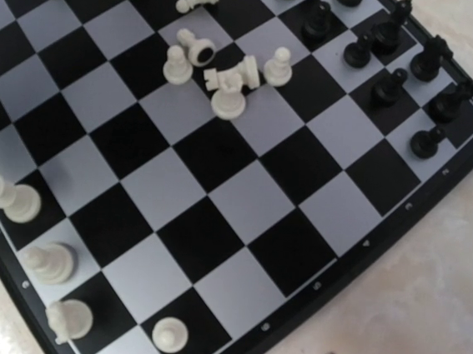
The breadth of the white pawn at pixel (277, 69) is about 0.014 m.
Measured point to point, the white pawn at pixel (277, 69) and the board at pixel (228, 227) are 0.086 m apart.
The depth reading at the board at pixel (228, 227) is 0.205 m.
